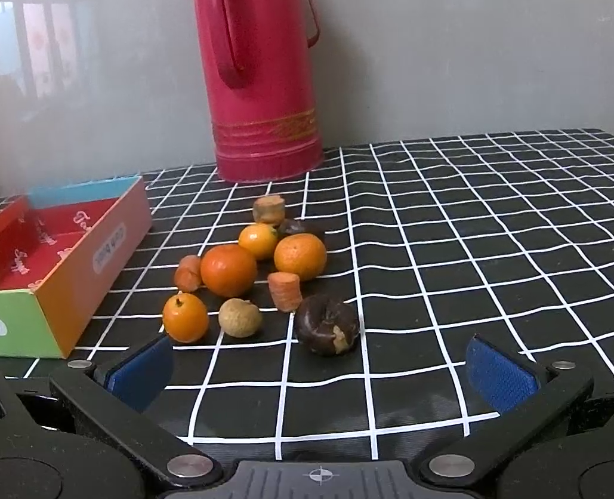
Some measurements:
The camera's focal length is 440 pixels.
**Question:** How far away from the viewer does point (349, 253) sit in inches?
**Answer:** about 14.3 in

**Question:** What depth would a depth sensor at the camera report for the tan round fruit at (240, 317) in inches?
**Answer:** about 10.7 in

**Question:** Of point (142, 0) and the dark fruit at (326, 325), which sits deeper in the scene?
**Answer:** point (142, 0)

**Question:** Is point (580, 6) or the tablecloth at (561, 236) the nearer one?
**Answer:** the tablecloth at (561, 236)

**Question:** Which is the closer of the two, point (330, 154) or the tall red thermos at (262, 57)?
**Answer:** the tall red thermos at (262, 57)

